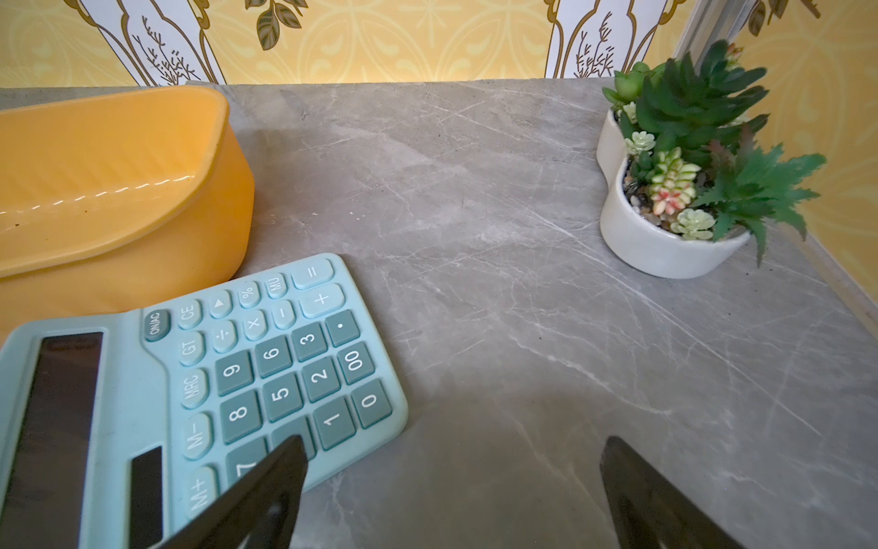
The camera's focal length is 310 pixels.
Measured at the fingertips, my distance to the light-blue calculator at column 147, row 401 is 0.143 meters.
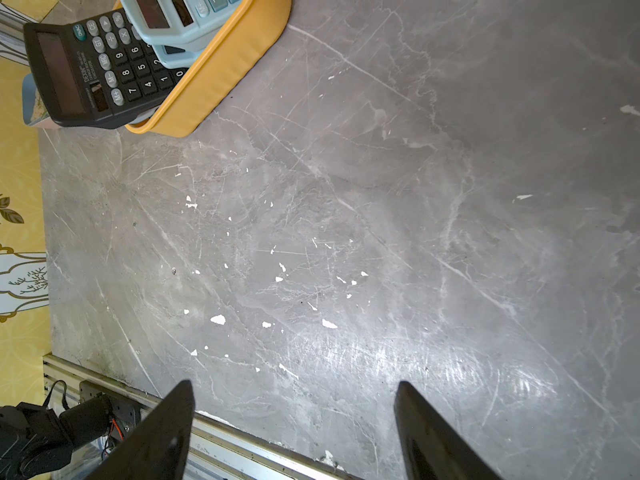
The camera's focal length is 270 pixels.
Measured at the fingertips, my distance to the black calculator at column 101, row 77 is 0.356 meters.
